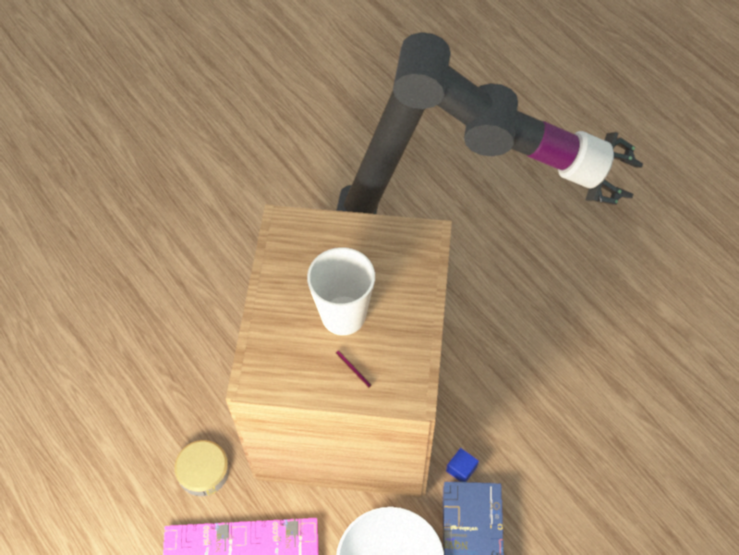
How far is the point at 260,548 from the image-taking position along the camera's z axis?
147.3 cm

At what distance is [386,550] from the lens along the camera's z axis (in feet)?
4.89

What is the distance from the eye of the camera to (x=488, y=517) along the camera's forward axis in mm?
1483

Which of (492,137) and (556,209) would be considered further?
(556,209)

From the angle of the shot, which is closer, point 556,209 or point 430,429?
point 430,429

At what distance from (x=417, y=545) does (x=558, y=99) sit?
0.96 metres

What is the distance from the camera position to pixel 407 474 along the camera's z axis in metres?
1.44

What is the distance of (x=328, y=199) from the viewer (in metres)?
1.83

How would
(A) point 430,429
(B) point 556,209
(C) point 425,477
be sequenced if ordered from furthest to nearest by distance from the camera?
(B) point 556,209
(C) point 425,477
(A) point 430,429

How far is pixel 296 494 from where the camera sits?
1543mm

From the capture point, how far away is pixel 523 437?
1.59 m

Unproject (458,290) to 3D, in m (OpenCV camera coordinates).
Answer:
(0.161, 0.024, 1.728)

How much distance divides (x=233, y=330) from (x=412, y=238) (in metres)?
0.45

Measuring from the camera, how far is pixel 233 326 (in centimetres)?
169.6

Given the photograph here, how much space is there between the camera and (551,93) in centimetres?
195.7

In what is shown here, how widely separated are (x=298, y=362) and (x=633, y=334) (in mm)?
677

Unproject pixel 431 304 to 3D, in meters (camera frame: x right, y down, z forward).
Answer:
(0.088, 0.038, 1.343)

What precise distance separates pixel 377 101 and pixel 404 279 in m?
0.69

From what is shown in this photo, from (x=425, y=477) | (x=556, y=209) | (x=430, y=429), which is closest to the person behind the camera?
(x=430, y=429)

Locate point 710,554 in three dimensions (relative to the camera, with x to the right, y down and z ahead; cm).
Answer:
(53.1, 43.1, 148.9)

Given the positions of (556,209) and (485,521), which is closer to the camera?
(485,521)

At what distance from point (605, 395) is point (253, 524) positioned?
2.049ft

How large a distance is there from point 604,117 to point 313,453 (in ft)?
3.13
